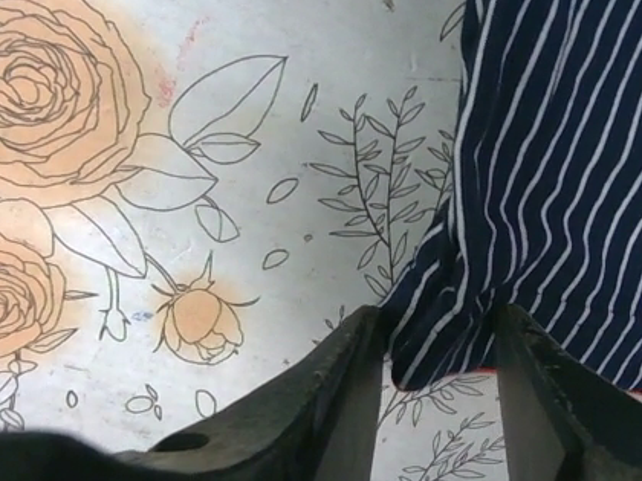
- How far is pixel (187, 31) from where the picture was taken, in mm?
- 123 millimeters
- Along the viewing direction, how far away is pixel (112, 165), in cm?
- 13.2 centimeters
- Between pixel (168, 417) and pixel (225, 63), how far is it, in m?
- 0.081 meters
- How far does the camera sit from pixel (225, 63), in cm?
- 12.6 centimeters
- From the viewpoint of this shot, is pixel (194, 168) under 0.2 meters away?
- yes
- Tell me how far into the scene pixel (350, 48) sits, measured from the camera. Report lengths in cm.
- 12.7 centimeters
